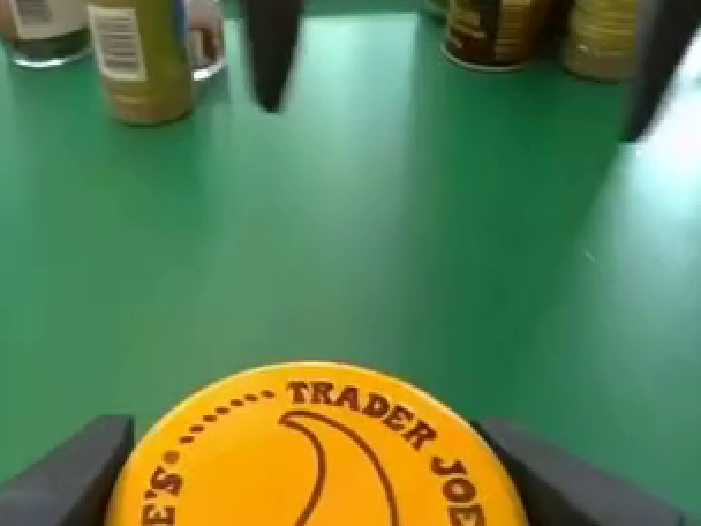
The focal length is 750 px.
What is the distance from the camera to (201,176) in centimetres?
32.2

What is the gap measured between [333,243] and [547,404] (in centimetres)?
10.0

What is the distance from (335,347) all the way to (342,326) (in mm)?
10

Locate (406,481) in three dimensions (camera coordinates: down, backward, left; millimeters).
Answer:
(24, -81, -6)

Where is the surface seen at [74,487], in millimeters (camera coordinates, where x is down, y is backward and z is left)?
(23, -73, 29)

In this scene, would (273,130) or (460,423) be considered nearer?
(460,423)

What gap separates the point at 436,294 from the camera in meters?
0.270

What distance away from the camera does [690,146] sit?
0.343 meters

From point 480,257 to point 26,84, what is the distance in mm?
257

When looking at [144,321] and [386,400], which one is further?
[144,321]

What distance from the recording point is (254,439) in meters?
0.083

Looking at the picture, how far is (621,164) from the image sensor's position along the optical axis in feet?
1.090

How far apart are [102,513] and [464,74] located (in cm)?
34.7

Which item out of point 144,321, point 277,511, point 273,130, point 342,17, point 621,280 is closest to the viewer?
point 277,511

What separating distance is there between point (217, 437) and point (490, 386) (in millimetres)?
166

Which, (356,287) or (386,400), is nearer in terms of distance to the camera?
(386,400)

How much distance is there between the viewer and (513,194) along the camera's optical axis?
316mm

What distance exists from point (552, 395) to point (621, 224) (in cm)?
9.4

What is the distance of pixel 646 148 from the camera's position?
1.120 feet

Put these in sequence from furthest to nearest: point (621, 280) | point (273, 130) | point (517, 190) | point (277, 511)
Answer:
point (273, 130) > point (517, 190) > point (621, 280) > point (277, 511)

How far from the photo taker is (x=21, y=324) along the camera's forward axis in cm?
25.1

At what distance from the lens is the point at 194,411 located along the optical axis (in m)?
0.086

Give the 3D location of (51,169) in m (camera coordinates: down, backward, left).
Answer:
(-0.042, -0.324, 0.134)
